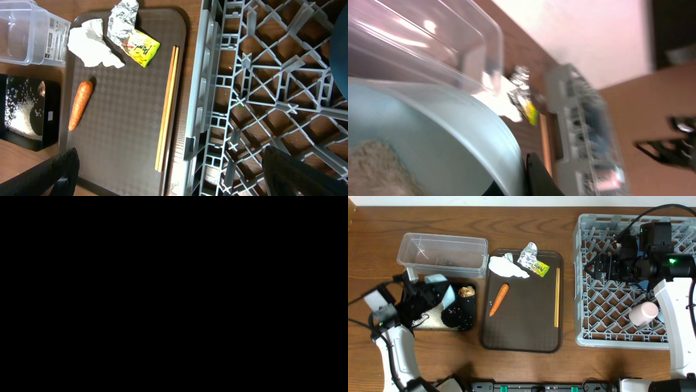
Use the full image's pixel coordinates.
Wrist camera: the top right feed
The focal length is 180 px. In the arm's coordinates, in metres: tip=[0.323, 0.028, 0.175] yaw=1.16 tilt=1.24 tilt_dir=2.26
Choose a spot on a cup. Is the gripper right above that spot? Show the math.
Cup: at (429, 142)
Spot straight below the gripper: (481, 166)
Gap right in the picture ≈ -0.024 m
Gap up in the picture ≈ 0.013 m
Picture right, in the arm's axes = (cos(yaw), sin(yaw)) = (cos(1.16), sin(1.16)) = (0.399, 0.917)
Picture up, in the arm's axes = (-sin(yaw), cos(yaw)) = (-0.917, 0.399)
Move = gap right × picture right + gap up × picture up = -0.024 × (0.399, 0.917) + 0.013 × (-0.917, 0.399) = (-0.021, -0.017) m
Target = tip + move = (0.323, 0.028) + (-0.021, -0.017) = (0.302, 0.011) m
Distance to move = √((-0.021)² + (-0.017)²) = 0.027 m
Lined up (within 0.02 m)? 0.027 ≥ 0.02, so no
